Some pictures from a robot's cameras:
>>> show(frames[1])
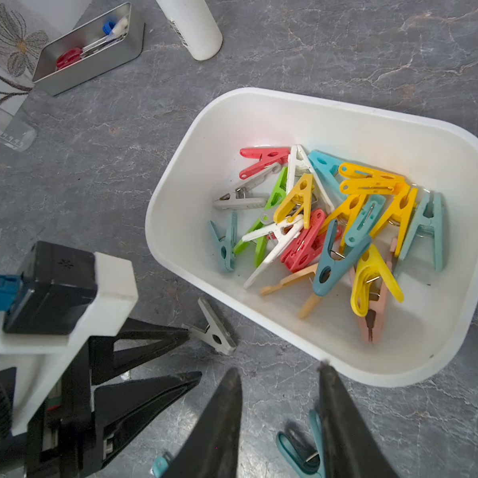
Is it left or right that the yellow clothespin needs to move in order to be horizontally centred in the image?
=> Left.
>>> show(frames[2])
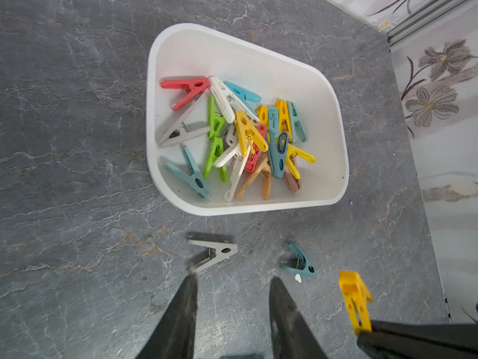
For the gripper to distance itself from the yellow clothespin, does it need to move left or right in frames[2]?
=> Left.
